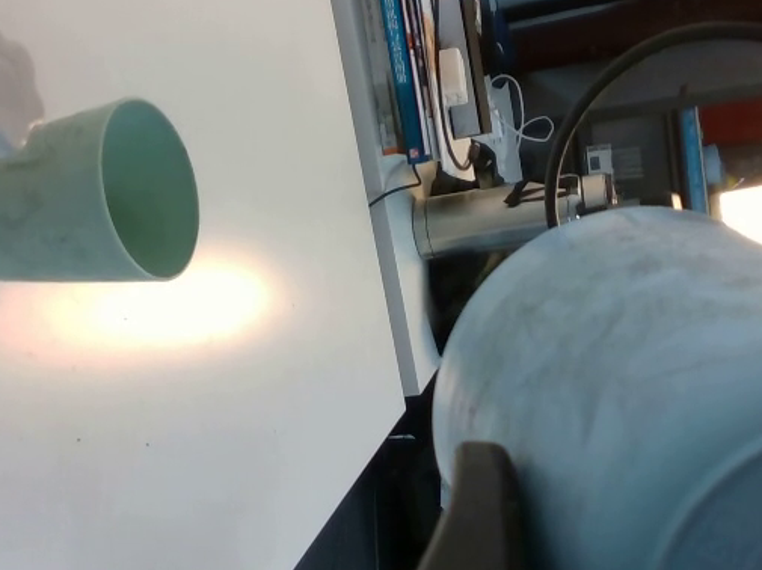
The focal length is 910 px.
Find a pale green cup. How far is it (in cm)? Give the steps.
Position in the image: (95, 201)
Endpoints: (69, 118), (69, 279)
Apparent size = 279 - 118 = 161 px
True size ≈ 6.6 cm
Depth = focal length * true size / apparent size = 910 * 6.6 / 161 = 37.3 cm
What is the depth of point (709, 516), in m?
0.083
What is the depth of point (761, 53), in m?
2.387
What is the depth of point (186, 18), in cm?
64.3
